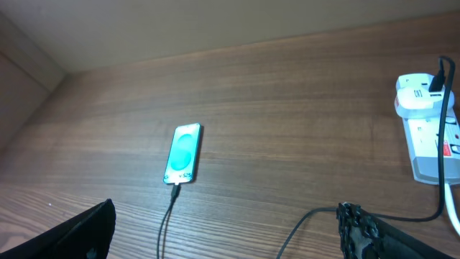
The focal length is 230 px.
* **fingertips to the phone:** 41.4 cm
